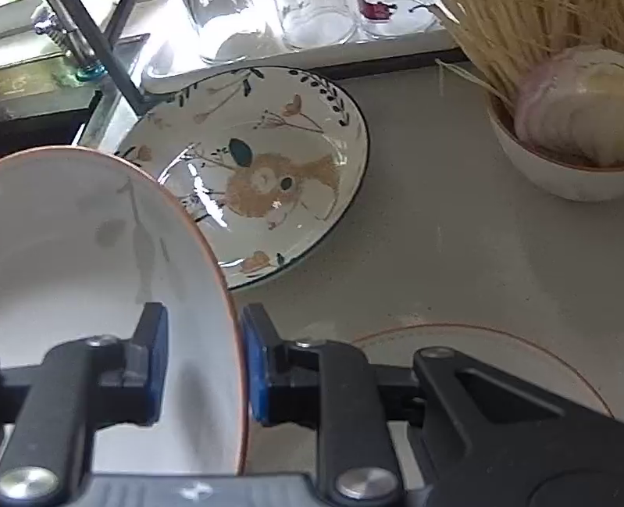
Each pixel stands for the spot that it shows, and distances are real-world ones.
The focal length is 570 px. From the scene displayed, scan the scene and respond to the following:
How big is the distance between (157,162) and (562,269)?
281mm

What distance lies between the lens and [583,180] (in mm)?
257

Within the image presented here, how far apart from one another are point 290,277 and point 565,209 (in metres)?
0.167

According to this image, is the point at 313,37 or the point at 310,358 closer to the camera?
the point at 310,358

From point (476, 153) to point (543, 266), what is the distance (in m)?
0.089

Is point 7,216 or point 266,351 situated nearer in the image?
point 266,351

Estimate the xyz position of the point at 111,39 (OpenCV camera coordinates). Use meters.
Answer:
(-0.152, -0.164, 0.402)

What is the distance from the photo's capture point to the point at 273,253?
342mm

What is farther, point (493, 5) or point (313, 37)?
point (313, 37)

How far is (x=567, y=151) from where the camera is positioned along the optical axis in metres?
0.258

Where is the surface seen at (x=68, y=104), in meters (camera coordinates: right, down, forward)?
(-0.227, -0.139, 0.495)

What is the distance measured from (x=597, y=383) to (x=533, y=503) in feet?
0.786

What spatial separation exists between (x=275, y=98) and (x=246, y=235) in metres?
0.112

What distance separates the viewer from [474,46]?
0.936 ft

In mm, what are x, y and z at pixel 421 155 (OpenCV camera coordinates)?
(71, -61, 362)

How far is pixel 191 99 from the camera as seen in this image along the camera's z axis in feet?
1.343

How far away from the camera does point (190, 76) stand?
432 mm

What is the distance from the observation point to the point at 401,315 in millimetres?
309

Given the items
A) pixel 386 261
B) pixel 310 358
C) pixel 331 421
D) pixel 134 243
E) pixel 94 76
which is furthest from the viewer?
pixel 94 76

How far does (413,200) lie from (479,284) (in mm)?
70

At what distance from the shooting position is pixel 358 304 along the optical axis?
1.046 ft

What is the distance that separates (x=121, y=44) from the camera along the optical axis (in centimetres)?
53.0

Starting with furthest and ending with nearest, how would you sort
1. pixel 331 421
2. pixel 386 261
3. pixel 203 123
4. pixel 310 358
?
pixel 203 123
pixel 386 261
pixel 310 358
pixel 331 421
